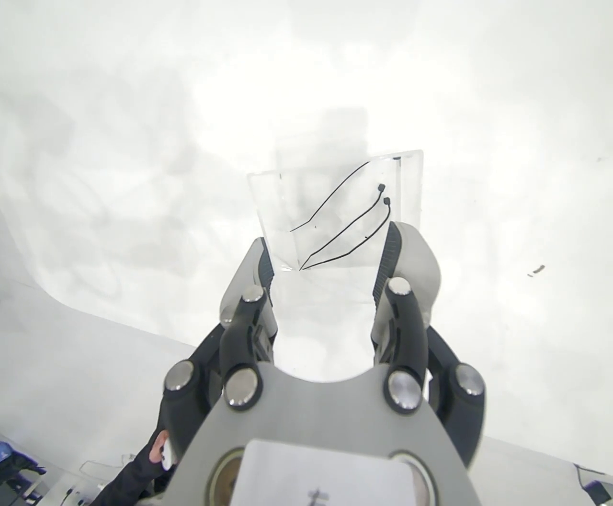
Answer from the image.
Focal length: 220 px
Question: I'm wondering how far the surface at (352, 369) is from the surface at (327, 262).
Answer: 0.137 m

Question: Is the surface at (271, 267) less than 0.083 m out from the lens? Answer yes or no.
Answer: no

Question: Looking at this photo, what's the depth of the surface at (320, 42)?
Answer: 0.123 m

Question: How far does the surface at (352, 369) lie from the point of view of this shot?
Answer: 0.233 m

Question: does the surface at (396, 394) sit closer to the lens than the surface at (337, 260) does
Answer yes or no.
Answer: yes

